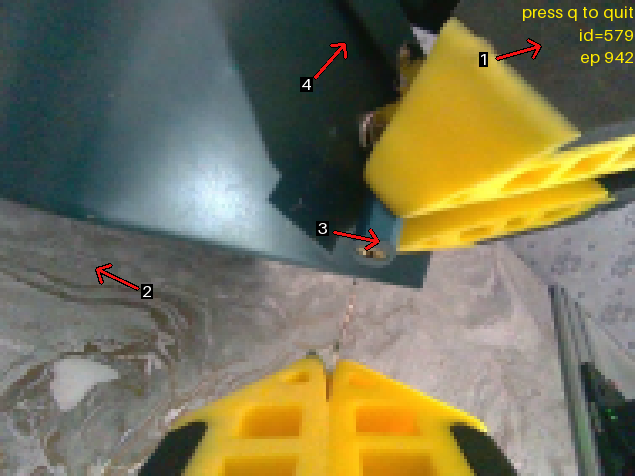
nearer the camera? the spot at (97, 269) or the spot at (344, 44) The spot at (344, 44)
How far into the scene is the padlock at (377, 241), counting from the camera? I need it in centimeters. Roughly 8.8 centimeters
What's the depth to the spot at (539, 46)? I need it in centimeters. Roughly 7.3 centimeters
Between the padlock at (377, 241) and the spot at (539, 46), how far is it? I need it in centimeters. Roughly 5.0 centimeters
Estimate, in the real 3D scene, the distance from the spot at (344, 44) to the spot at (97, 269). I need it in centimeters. Roughly 14.7 centimeters
